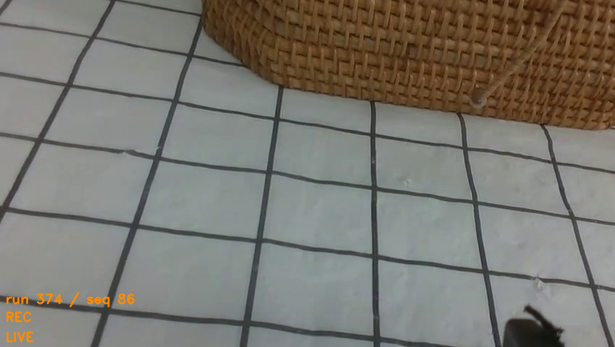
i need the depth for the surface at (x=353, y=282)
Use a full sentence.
Seen from the camera, the surface at (x=353, y=282) lies at a depth of 25.3 cm.

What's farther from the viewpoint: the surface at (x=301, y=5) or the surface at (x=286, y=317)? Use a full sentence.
Of the surface at (x=301, y=5) and the surface at (x=286, y=317), the one with the larger depth is the surface at (x=301, y=5).

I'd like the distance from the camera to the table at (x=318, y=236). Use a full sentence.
The table at (x=318, y=236) sits 26.8 cm from the camera.

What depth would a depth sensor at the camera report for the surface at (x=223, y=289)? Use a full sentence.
The photo places the surface at (x=223, y=289) at a depth of 24.2 cm.

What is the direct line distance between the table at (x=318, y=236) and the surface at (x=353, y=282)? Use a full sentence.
Measured point to point, the table at (x=318, y=236) and the surface at (x=353, y=282) are 2.6 cm apart.

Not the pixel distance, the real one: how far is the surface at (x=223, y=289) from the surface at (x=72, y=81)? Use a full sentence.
From the surface at (x=223, y=289) to the surface at (x=72, y=81) it is 13.7 cm.

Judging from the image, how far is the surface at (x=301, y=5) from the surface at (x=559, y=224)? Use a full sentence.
The direct distance between the surface at (x=301, y=5) and the surface at (x=559, y=224) works out to 15.7 cm.

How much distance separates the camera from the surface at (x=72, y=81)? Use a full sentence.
The surface at (x=72, y=81) sits 31.6 cm from the camera.

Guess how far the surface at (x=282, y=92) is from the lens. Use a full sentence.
The camera is separated from the surface at (x=282, y=92) by 33.5 cm.

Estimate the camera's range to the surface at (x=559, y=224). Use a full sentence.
The surface at (x=559, y=224) has a depth from the camera of 29.5 cm.

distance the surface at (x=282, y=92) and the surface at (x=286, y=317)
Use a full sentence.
The segment joining the surface at (x=282, y=92) and the surface at (x=286, y=317) has a length of 13.5 cm.

